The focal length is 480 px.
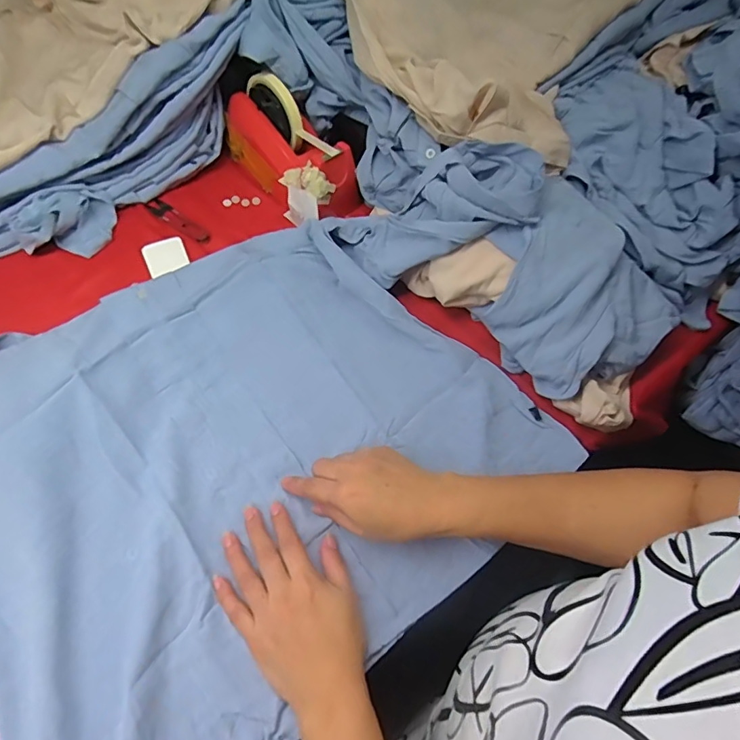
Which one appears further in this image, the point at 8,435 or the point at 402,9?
the point at 402,9

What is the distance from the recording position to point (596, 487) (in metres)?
0.377

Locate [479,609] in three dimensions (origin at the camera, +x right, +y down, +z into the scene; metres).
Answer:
(0.170, 0.370, 0.738)

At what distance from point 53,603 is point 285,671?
20.0 cm

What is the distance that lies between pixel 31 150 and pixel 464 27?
1.735 ft

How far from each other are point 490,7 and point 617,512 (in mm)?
620

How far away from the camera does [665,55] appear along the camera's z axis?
58.0 centimetres

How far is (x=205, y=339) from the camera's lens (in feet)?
1.663

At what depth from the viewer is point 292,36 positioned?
54.0 centimetres

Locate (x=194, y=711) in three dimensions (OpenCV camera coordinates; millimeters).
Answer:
(-136, 264, 368)

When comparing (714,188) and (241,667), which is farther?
(714,188)

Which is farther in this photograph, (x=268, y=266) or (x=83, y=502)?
(x=268, y=266)

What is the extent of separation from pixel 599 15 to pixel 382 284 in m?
0.449

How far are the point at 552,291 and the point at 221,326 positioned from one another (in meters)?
0.343

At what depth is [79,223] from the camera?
1.849ft

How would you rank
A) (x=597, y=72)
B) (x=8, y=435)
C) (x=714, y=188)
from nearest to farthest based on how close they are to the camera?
(x=8, y=435) < (x=714, y=188) < (x=597, y=72)

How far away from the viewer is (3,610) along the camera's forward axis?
1.257 ft

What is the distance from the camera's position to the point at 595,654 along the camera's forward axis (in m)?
0.243

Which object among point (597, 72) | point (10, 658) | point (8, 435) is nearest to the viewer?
point (10, 658)

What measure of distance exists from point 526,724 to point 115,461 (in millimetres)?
385

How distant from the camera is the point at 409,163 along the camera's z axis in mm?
546

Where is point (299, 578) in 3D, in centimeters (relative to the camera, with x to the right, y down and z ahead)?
(-5.7, 16.9, 38.8)

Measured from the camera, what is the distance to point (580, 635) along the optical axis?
0.269 meters
